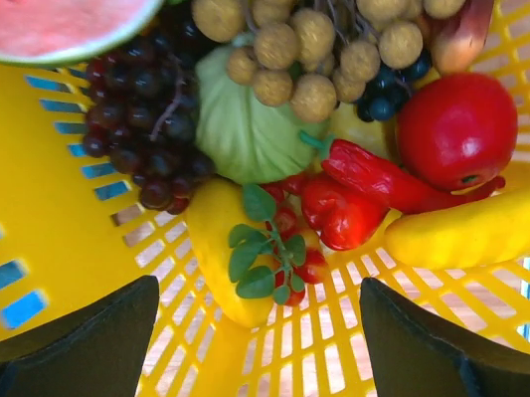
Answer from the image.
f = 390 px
**Question:** How far ahead along the tool axis is the watermelon slice at (24, 32) from the TCP?
1) 69.4 centimeters 2) 36.3 centimeters 3) 10.0 centimeters 4) 19.0 centimeters
**Answer:** 3

**Question:** Do you need to move left to be aligned with the watermelon slice at (24, 32)?
1) No 2) Yes
**Answer:** 2

